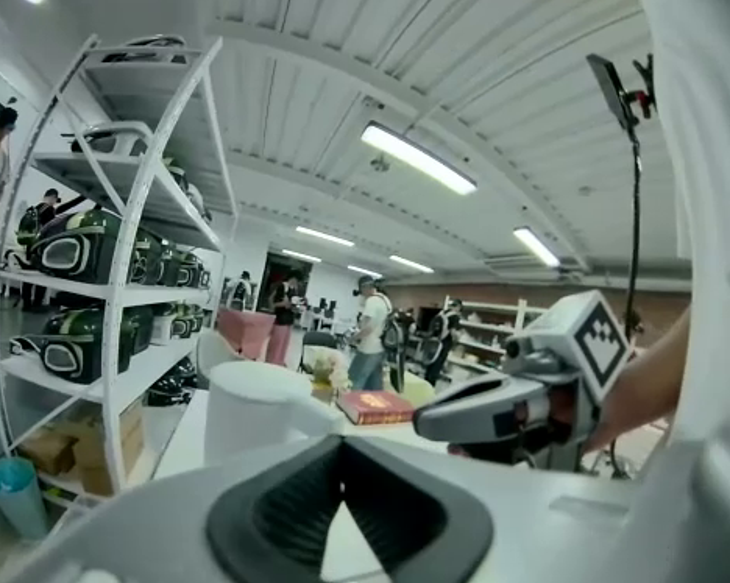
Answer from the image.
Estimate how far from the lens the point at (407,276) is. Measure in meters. Around 6.46 meters.
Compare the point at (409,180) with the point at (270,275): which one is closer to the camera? The point at (409,180).
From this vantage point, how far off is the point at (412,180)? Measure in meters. Around 2.97 meters.
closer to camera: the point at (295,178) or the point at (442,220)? The point at (295,178).
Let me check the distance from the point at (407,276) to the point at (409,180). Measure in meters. Around 3.67 meters.
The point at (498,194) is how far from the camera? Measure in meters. Around 2.74 meters.
